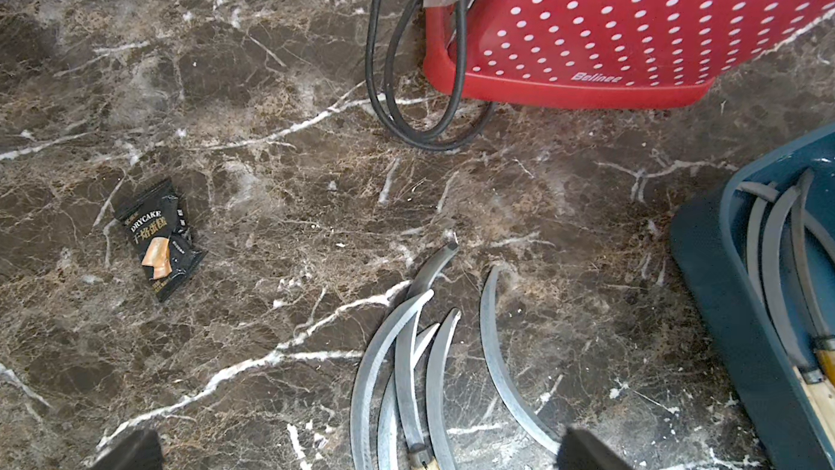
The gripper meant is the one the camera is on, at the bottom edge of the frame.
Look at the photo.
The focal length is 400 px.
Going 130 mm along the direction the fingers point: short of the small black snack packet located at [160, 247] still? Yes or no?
yes
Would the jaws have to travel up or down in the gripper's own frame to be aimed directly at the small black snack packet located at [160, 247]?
down
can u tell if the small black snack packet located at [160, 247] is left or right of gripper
left
